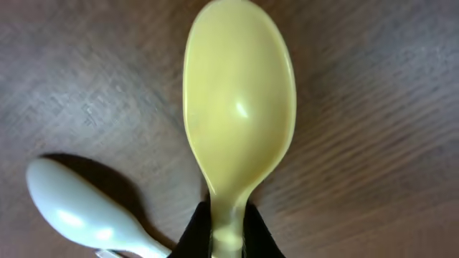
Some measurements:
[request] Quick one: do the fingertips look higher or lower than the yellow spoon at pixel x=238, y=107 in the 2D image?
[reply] lower
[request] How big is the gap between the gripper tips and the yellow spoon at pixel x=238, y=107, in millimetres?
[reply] 47 mm
